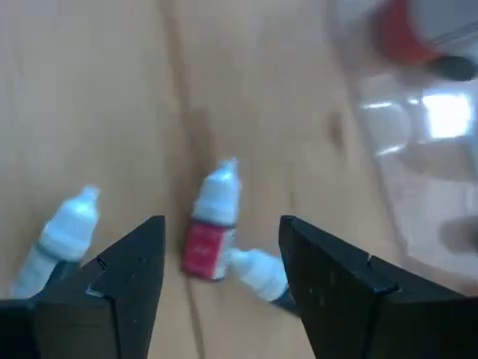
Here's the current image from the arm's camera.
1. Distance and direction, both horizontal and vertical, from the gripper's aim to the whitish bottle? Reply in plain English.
2.3 inches to the left and 0.2 inches down in the gripper's own frame.
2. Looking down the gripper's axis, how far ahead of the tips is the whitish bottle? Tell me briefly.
0.2 inches or so.
